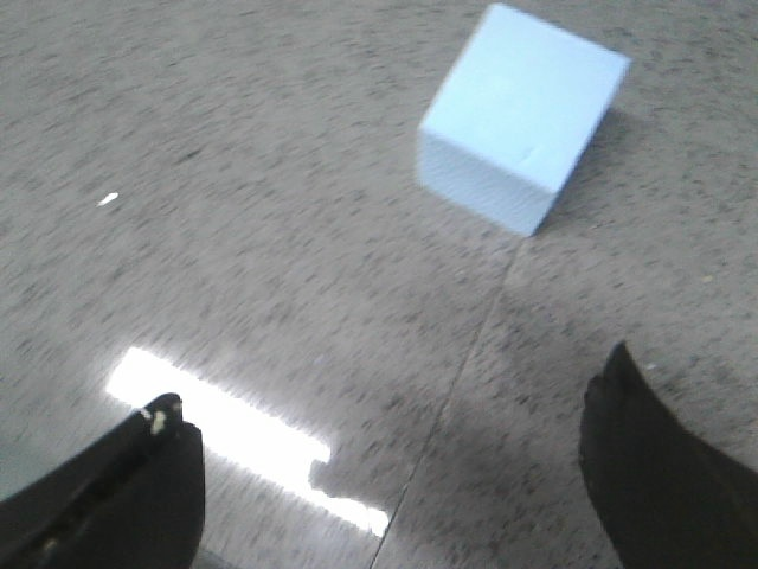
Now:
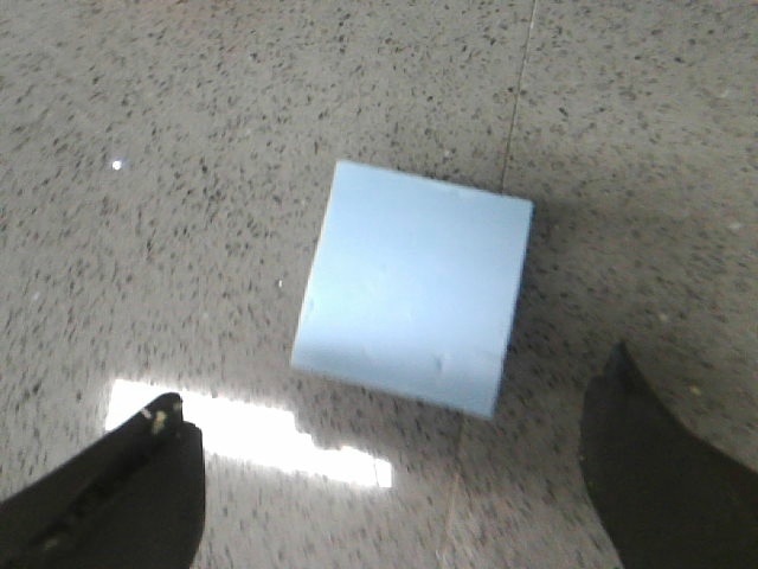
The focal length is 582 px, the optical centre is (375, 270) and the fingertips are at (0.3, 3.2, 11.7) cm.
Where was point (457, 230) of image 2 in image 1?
[568, 66]
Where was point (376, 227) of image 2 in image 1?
[510, 52]
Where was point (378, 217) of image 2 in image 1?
[514, 46]
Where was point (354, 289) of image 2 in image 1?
[481, 88]
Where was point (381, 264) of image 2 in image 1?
[505, 74]
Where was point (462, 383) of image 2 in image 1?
[540, 167]
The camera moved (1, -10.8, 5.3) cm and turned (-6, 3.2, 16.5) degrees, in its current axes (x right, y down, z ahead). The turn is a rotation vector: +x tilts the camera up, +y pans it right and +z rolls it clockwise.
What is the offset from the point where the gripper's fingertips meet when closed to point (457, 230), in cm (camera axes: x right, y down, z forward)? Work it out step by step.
Same point in image 1: (568, 66)
Lens distortion: small
Without the rotation = (568, 66) rotated by (6, -3.2, -16.5) degrees = (465, -45)
Disparity in y = -45 - 230 = -275 px
Pixels from centre = -45 - 270 = -315 px
Depth = (focal length × move down - pixels from centre × move ahead) / disparity = (582 × (-10.8) - (-315) × 5.3) / (-275) = (-6285.6 - (-1669.5)) / (-275) = -4616.1 / (-275) = 16.8 cm
Right of the camera = (x - centre x) × depth / focal length = (457 - 375) × 16.8 / 582 = 2.4 cm
Down from the camera = (y - centre y) × depth / focal length = (230 - 270) × 16.8 / 582 = -1.2 cm
Offset = (right, down, depth) - fingertips = (2.4, -1.2, 16.8) - (0.3, 3.2, 11.7) = (2.1, -4.4, 5.1) cm
Between the fingers? no
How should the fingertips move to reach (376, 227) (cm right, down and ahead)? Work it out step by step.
Same point in image 1: (510, 52)
Lens distortion: small
Without the rotation = (510, 52) rotated by (6, -3.2, -16.5) degrees = (404, -44)
Disparity in y = -44 - 227 = -271 px
Pixels from centre = -44 - 270 = -314 px
Depth = (focal length × move down - pixels from centre × move ahead) / disparity = (582 × (-10.8) - (-314) × 5.3) / (-271) = (-6285.6 - (-1664.2)) / (-271) = -4621.4 / (-271) = 17.1 cm
Right of the camera = (x - centre x) × depth / focal length = (376 - 375) × 17.1 / 582 = 0.0 cm
Down from the camera = (y - centre y) × depth / focal length = (227 - 270) × 17.1 / 582 = -1.3 cm
Offset = (right, down, depth) - fingertips = (0.0, -1.3, 17.1) - (0.3, 3.2, 11.7) = (-0.3, -4.5, 5.4) cm
Between the fingers? no
